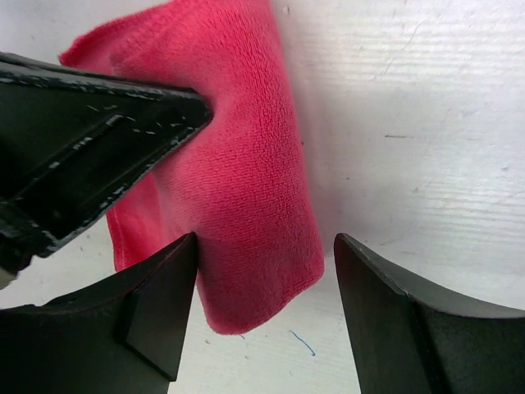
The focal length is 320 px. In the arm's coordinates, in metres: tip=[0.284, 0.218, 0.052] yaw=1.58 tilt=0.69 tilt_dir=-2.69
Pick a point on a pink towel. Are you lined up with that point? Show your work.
Pink towel: pixel (232, 188)
Spot straight below the gripper: (266, 240)
Offset right in the image ≈ -0.011 m
Offset up in the image ≈ 0.026 m
Image right, in the arm's axes = (cos(yaw), sin(yaw)) = (cos(1.58), sin(1.58)) = (-0.009, 1.000)
Image up, in the arm's axes = (-sin(yaw), cos(yaw)) = (-1.000, -0.009)
Move = offset right × image right + offset up × image up = -0.011 × (-0.009, 1.000) + 0.026 × (-1.000, -0.009) = (-0.026, -0.011) m
Target = tip + move = (0.284, 0.218) + (-0.026, -0.011) = (0.258, 0.207) m
Length of the move = √((-0.026)² + (-0.011)²) = 0.028 m
Lined up (within 0.02 m)? 0.028 ≥ 0.02, so no
